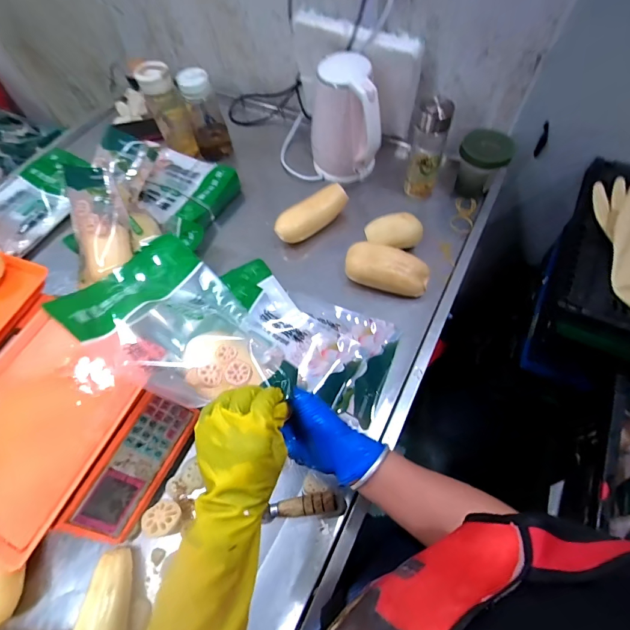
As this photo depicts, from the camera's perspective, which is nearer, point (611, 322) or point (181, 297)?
point (181, 297)

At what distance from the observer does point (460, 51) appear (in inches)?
25.39

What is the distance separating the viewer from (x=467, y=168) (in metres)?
0.710

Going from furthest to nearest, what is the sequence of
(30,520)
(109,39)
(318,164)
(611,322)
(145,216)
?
1. (109,39)
2. (318,164)
3. (145,216)
4. (611,322)
5. (30,520)

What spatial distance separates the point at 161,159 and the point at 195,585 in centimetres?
83.6

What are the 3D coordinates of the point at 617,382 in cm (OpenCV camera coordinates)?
(48.5, 10.8, 57.7)

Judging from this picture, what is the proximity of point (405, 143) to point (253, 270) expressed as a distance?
0.458m

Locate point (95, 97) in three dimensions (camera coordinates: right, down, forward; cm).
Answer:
(-77.0, -76.4, 126.4)

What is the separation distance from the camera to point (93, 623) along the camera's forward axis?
438 mm

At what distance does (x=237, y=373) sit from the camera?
1.312ft

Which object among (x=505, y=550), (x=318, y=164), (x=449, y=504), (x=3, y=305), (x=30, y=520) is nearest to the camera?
(x=505, y=550)

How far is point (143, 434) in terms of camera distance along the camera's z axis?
0.524 metres

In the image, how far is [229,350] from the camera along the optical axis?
41.3cm

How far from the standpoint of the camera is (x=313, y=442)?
39.7 centimetres

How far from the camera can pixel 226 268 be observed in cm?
76.3

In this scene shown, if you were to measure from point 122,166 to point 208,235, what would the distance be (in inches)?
8.01

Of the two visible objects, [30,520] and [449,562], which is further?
[30,520]

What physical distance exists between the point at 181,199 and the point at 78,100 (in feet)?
3.110

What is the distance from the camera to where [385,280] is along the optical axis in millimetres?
654

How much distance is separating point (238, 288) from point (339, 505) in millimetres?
412

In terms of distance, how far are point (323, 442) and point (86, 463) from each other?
31.9 cm

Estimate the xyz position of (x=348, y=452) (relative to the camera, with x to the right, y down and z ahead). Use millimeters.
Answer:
(37, 149, 391)

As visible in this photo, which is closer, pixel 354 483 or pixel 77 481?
pixel 354 483
